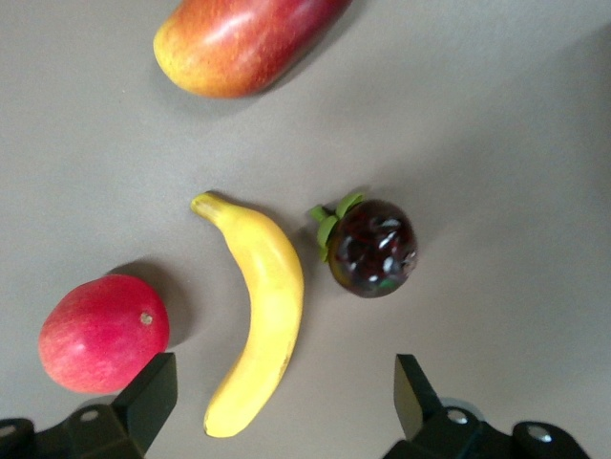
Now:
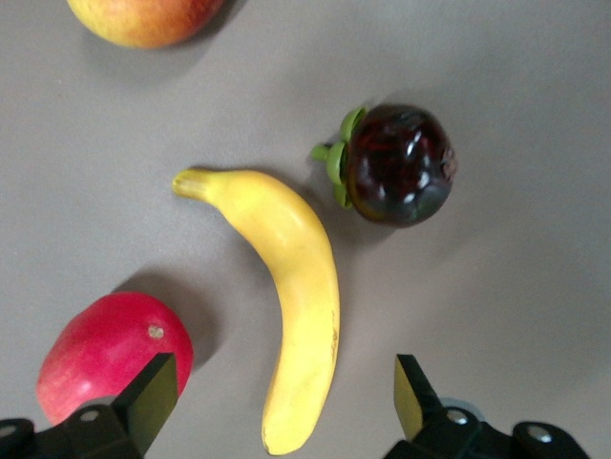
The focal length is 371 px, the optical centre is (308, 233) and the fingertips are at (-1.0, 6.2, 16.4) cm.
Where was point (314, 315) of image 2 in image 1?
[274, 340]
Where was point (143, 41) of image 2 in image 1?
[203, 94]
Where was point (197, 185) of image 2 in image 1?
[211, 210]
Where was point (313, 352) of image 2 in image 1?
[265, 367]
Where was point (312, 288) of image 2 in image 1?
[279, 319]
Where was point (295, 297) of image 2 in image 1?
[263, 323]
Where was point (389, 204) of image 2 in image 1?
[355, 277]
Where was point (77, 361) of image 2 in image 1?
[80, 329]
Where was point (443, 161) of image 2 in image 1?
[405, 261]
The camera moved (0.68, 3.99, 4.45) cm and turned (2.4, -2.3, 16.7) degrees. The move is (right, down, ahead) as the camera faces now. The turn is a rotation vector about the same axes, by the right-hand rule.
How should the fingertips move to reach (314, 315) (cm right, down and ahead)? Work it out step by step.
Same point in image 1: (274, 340)
Lens distortion: small
With the camera's turn undone = (274, 340) rotated by (-2.4, 2.3, -16.7) degrees = (323, 360)
Shift in y = 360 - 315 = 45 px
Pixels from centre = 360 - 233 = 127 px
Depth = (focal length * move down - pixels from centre * move ahead) / shift = (371 * 3.99 - 127 * 4.45) / 45 = (1480.29 - 565.15) / 45 = 915.14 / 45 = 20.3 cm
Right of the camera = (x - centre x) * depth / focal length = (314 - 308) * 20.3 / 371 = 0.3 cm
Down from the camera = (y - centre y) * depth / focal length = (315 - 233) * 20.3 / 371 = 4.5 cm
From the fingertips = (right, down, depth) - fingertips = (0.3, 4.5, 20.3) - (-1.0, 6.2, 16.4) = (1.3, -1.7, 3.9) cm
Between the fingers? no
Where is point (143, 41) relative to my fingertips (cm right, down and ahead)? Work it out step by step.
Same point in image 1: (203, 94)
Lens distortion: small
With the camera's turn undone = (203, 94) rotated by (-2.4, 2.3, -16.7) degrees = (188, 146)
Shift in y = 146 - 41 = 105 px
Pixels from centre = 146 - 233 = -87 px
Depth = (focal length * move down - pixels from centre * move ahead) / shift = (371 * 3.99 - (-87) * 4.45) / 105 = (1480.29 - (-387.15)) / 105 = 1867.44 / 105 = 17.8 cm
Right of the camera = (x - centre x) * depth / focal length = (143 - 308) * 17.8 / 371 = -7.9 cm
Down from the camera = (y - centre y) * depth / focal length = (41 - 233) * 17.8 / 371 = -9.2 cm
From the fingertips = (right, down, depth) - fingertips = (-7.9, -9.2, 17.8) - (-1.0, 6.2, 16.4) = (-6.9, -15.4, 1.4) cm
Between the fingers? no
